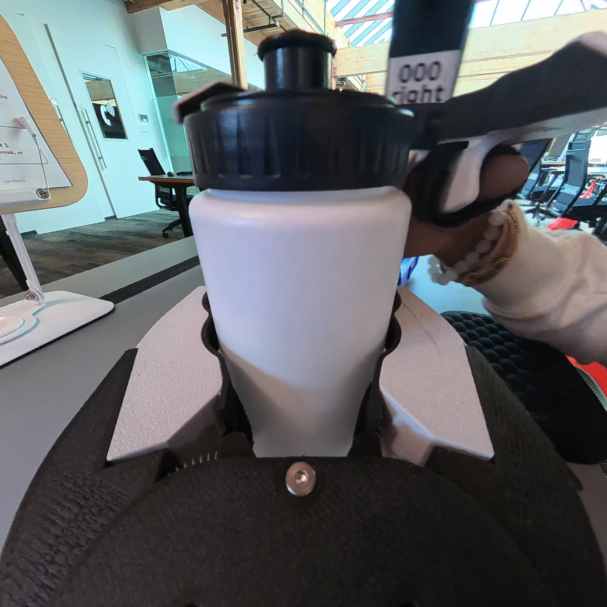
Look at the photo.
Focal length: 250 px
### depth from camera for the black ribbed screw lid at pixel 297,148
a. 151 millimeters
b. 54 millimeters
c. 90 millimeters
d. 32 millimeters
b.

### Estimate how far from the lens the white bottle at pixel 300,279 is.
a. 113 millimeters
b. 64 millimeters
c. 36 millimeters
b.

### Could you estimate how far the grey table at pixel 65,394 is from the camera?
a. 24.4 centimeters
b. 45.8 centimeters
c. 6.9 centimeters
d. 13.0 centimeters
a.

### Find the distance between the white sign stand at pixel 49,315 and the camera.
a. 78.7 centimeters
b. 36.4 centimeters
b.

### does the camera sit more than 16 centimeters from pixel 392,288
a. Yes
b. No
b.

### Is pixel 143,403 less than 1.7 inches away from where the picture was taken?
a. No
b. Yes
a.

